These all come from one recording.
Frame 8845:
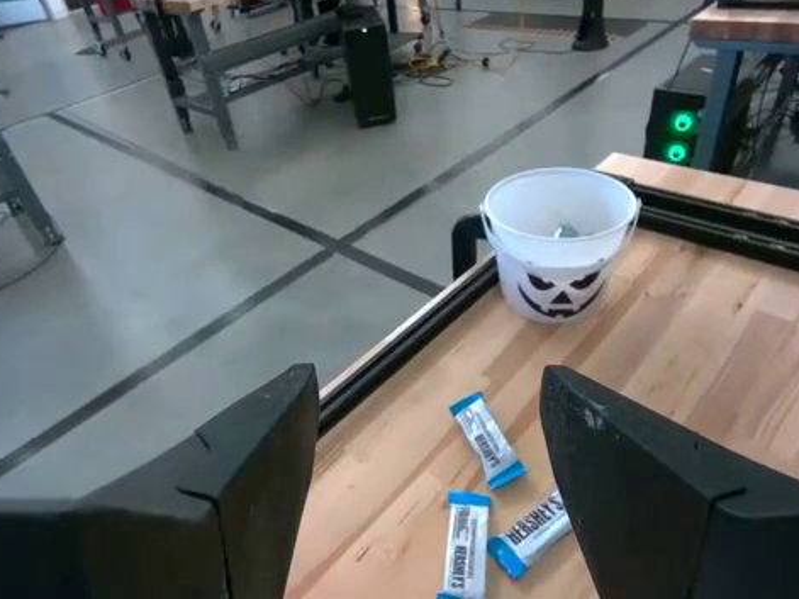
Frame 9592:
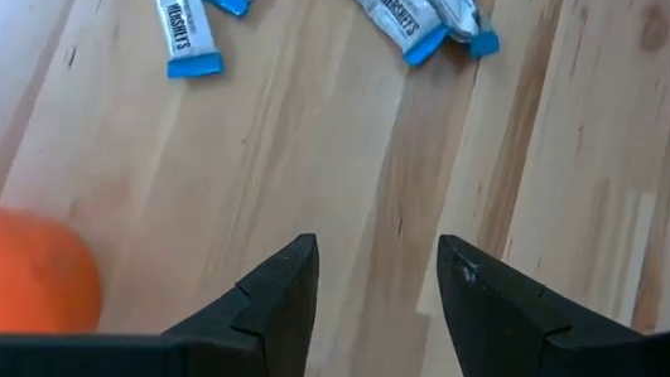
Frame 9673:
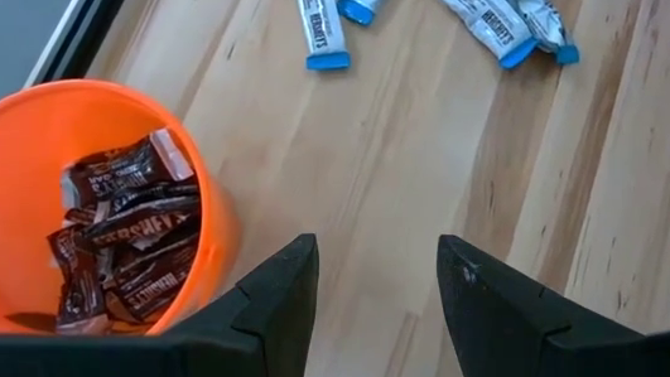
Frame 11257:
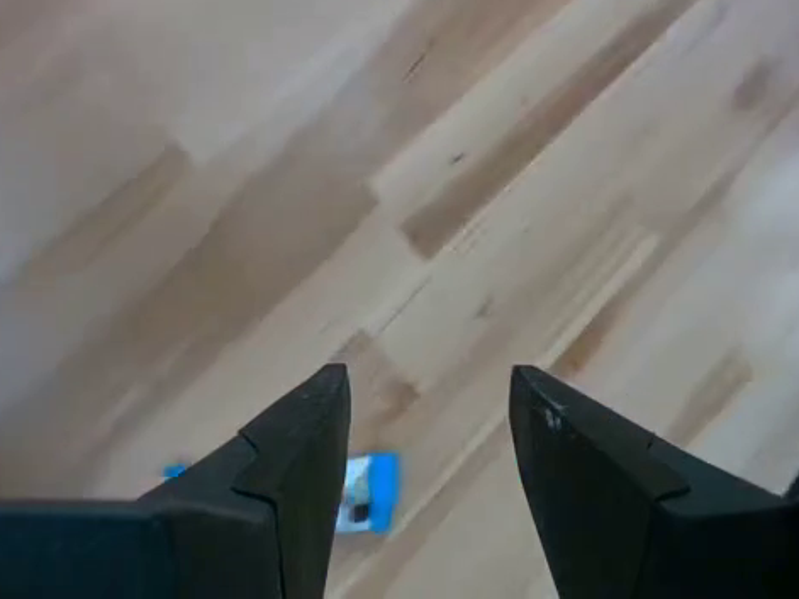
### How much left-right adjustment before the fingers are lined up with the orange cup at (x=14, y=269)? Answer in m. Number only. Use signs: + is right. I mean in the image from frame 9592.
-0.149

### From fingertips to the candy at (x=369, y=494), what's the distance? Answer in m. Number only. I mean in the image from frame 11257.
0.141

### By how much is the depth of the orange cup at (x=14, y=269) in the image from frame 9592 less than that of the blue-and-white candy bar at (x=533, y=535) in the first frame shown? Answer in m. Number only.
0.229

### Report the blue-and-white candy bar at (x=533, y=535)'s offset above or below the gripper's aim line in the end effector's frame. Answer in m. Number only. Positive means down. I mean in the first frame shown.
0.244

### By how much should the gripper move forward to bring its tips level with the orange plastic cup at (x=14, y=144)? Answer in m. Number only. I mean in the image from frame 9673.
0.119

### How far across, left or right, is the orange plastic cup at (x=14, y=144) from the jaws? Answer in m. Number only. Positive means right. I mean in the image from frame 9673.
-0.192

